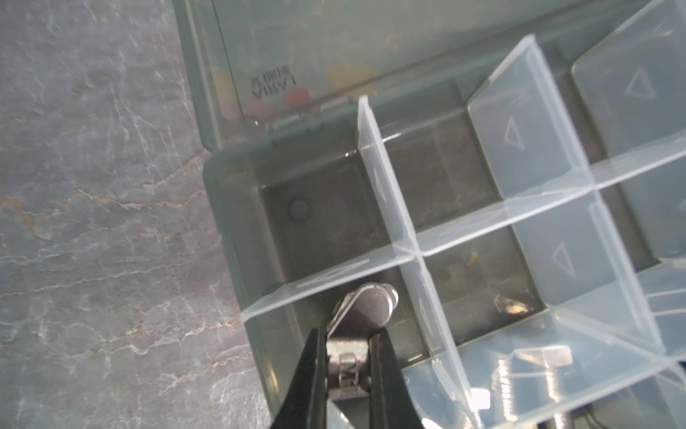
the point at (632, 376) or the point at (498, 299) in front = point at (632, 376)
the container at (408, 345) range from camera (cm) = 13.9
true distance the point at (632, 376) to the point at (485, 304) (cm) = 6.0
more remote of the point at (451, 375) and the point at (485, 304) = point at (485, 304)
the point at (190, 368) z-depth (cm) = 14.4
